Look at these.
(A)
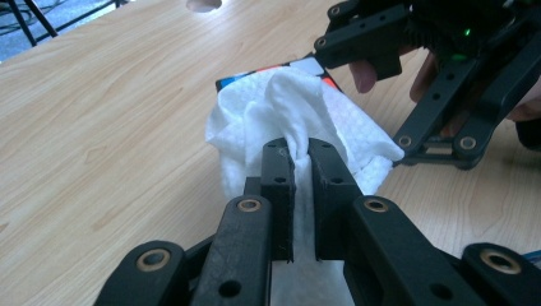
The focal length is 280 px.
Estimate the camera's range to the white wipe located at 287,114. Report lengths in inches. Looks like 3.9 inches.
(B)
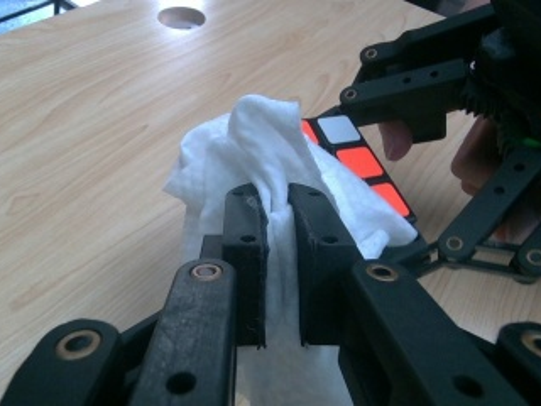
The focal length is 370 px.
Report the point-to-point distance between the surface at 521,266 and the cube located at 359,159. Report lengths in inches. About 2.4 inches.
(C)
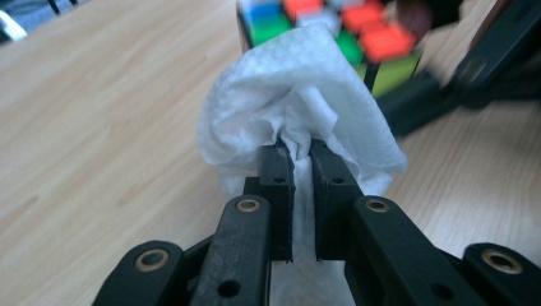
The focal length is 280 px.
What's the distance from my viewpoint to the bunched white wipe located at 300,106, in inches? Maybe 3.7 inches.
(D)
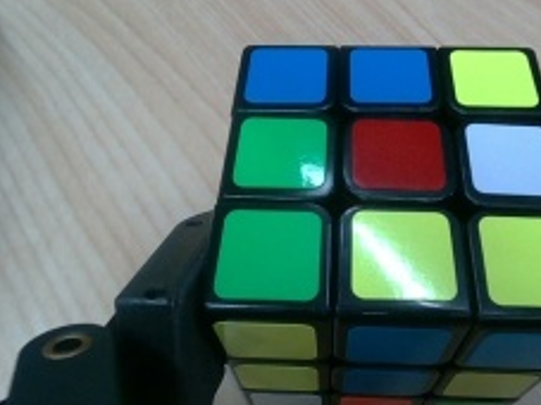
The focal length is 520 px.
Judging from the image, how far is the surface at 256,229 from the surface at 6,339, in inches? Close to 3.7 inches.
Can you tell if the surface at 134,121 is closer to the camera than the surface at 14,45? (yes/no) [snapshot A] Yes.
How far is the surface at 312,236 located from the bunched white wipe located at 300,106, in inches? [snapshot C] ~1.7 inches
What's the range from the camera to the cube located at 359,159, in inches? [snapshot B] 5.6 inches, roughly.
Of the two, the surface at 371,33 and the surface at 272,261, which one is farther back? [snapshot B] The surface at 371,33 is more distant.
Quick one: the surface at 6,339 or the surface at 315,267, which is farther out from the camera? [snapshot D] The farther one is the surface at 6,339.
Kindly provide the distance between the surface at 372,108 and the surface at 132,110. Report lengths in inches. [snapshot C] 8.3 inches or so.
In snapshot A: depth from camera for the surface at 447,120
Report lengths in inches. It's about 4.9 inches away.
